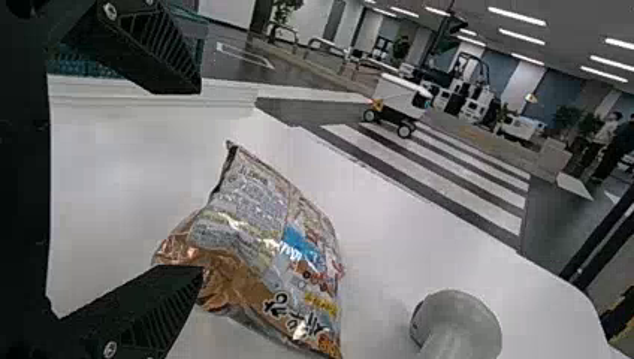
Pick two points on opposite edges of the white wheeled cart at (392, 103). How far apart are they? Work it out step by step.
True size ≈ 70.9 cm
Edges: (374, 95), (421, 116)
Size in the image = √((421 − 374)² + (116 − 95)²) = 51 px
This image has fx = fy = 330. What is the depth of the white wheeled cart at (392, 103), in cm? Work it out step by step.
Distance from the camera = focal length × true size ÷ size in the image = 330 × 70.9 ÷ 51 = 458.8 cm
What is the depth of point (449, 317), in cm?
25.6
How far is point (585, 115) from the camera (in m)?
10.262
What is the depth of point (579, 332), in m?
0.412
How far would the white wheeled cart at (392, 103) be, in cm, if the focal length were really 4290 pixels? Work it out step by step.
Distance from the camera = focal length × true size ÷ size in the image = 4290 × 70.9 ÷ 51 = 5963.9 cm
